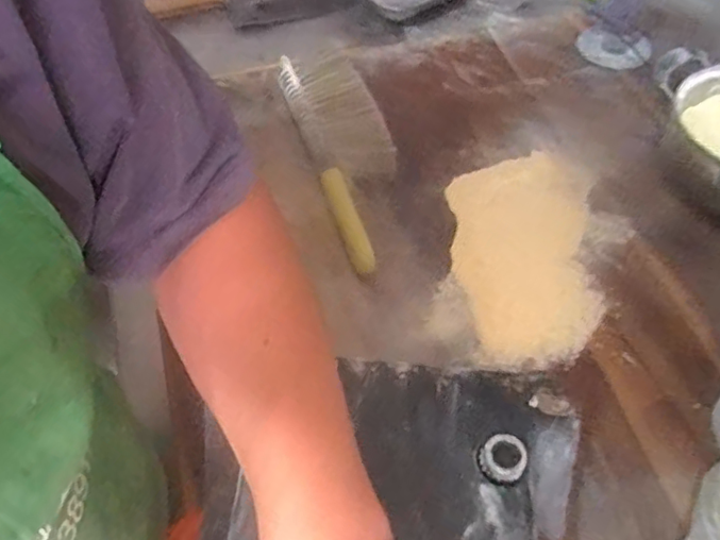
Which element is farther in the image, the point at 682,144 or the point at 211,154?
the point at 682,144

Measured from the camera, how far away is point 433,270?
0.571m

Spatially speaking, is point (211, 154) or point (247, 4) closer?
point (211, 154)

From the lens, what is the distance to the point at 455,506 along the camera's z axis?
0.340m

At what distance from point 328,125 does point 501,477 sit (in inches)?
17.00

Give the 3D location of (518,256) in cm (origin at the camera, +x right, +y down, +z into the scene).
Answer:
(15.0, -1.3, 57.8)

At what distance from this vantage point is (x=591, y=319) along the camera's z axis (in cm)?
53.7

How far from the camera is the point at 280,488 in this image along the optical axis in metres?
0.252

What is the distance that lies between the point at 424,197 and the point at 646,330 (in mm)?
240

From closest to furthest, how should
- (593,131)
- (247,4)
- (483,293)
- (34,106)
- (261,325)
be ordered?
(34,106), (261,325), (483,293), (593,131), (247,4)

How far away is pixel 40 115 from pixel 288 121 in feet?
1.521

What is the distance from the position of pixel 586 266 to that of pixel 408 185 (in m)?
0.192

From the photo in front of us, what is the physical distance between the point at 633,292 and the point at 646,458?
156mm

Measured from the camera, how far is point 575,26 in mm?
794

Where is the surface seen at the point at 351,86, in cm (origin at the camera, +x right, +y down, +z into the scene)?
(-1.0, -20.9, 68.9)

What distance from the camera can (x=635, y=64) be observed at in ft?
2.388

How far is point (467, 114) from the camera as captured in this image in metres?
0.705

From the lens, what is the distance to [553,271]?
1.857 feet

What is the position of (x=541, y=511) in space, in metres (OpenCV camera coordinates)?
(0.110, 0.146, 0.369)

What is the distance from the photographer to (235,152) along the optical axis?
320mm

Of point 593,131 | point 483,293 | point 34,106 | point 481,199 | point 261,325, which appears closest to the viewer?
point 34,106

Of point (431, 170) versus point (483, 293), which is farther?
point (431, 170)

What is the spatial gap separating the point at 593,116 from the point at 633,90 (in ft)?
0.207
